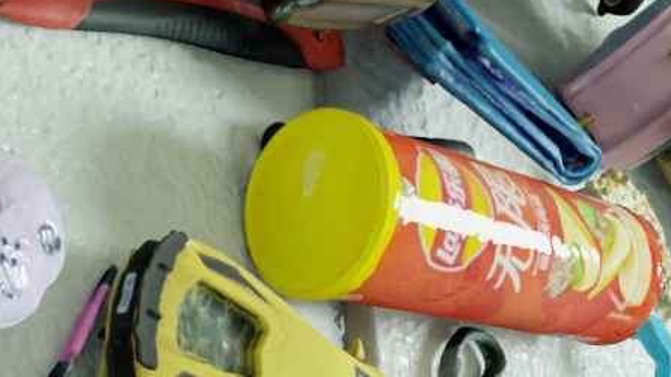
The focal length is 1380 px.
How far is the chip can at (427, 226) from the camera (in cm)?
58.1
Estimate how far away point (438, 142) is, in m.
0.585
